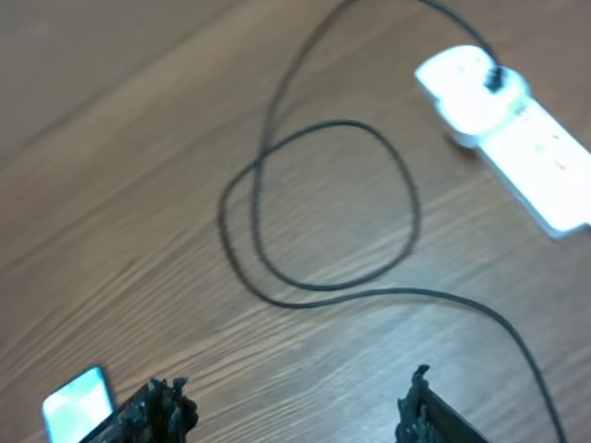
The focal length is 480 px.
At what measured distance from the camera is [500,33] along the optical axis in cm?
48.4

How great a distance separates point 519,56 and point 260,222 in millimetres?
304

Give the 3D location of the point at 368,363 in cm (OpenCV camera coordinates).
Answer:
(6.3, 12.2, 40.5)

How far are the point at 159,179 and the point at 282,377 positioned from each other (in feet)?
0.890

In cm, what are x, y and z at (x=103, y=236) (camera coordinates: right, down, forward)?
(-22.1, 1.8, 54.8)

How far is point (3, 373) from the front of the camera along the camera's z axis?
520 millimetres

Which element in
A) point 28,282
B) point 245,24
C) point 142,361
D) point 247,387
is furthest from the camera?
point 245,24

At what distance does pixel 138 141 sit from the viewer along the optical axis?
0.586 m

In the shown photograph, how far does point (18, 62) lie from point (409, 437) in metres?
0.634

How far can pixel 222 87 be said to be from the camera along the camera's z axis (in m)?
0.576

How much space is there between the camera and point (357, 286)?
433 millimetres

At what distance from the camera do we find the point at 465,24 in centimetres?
49.6

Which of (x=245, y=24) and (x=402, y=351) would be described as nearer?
(x=402, y=351)

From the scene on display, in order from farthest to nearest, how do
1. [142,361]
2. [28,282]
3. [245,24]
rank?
[245,24] → [28,282] → [142,361]

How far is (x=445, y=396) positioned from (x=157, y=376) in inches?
10.58

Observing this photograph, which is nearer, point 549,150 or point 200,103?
point 549,150

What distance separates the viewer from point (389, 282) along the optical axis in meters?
0.425

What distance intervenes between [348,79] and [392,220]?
174 mm

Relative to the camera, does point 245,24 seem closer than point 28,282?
No

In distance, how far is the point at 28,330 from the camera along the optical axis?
0.531 metres

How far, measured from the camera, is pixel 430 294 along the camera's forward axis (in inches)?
15.74

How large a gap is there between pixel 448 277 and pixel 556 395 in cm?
12.0

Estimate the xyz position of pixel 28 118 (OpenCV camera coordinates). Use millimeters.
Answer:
(-350, -135, 625)
